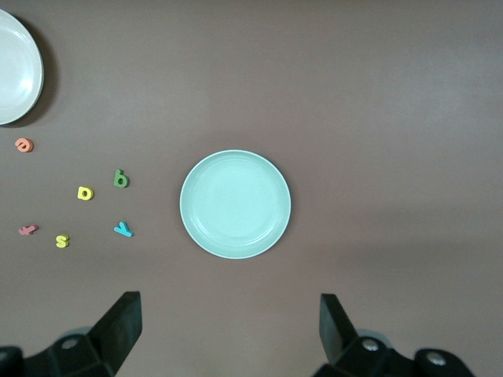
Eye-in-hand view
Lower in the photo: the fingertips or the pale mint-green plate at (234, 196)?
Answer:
The fingertips are lower in the photo.
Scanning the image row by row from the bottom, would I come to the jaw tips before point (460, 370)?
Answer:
No.
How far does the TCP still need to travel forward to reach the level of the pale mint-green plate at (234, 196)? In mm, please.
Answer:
400 millimetres or so.
